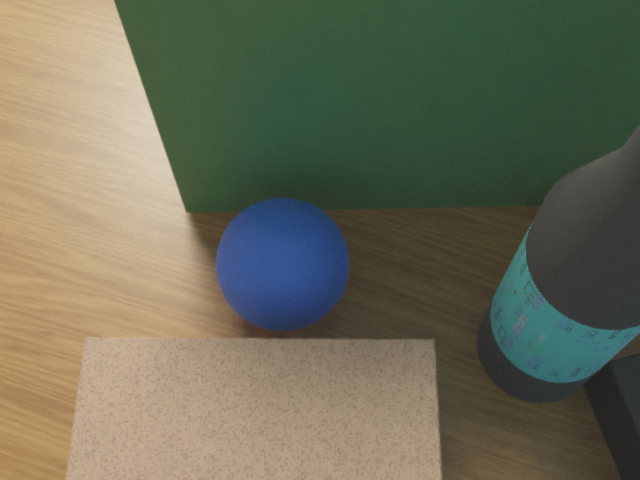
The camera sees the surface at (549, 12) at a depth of 31 centimetres.
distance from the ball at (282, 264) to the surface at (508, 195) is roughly 15 centimetres
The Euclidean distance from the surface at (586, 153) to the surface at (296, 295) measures 16 centimetres.
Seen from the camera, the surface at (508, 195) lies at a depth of 45 centimetres.
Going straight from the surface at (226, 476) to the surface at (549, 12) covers 22 centimetres.
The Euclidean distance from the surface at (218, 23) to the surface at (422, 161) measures 14 centimetres.
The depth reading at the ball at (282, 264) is 38 centimetres.
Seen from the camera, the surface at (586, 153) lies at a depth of 41 centimetres.
